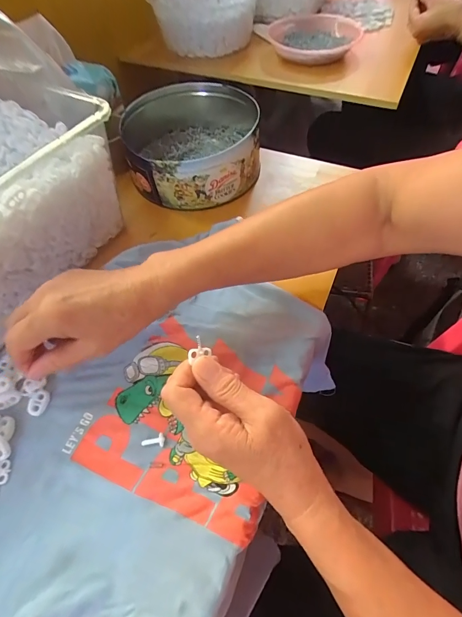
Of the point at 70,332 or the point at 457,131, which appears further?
the point at 457,131

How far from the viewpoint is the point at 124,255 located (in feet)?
1.267

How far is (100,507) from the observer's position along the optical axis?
0.851 ft

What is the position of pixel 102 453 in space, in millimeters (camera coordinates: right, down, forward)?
(-110, 124, 282)

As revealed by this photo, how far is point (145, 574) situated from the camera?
0.779 ft

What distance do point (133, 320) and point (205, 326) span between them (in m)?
0.093

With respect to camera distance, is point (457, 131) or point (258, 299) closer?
point (258, 299)

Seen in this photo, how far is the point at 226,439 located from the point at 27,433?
0.637 ft

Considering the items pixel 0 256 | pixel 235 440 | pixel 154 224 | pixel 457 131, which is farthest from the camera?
pixel 457 131

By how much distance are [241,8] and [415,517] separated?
3.155 ft

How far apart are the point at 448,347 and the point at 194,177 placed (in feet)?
1.395

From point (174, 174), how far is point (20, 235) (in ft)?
0.604

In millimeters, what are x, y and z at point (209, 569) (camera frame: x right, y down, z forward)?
(-15, 187, 236)

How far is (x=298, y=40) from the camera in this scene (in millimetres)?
730

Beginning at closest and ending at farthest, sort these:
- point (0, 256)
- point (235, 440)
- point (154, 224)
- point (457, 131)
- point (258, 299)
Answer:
point (235, 440) → point (0, 256) → point (258, 299) → point (154, 224) → point (457, 131)

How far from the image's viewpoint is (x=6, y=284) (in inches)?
12.17

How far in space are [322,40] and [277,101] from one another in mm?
207

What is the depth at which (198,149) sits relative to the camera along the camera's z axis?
1.671ft

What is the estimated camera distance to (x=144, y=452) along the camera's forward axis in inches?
11.06

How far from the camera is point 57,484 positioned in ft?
0.889

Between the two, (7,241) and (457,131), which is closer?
(7,241)

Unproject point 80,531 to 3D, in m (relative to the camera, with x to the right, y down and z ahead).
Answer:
(-0.115, 0.170, 0.251)

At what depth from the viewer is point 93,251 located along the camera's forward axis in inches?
15.65
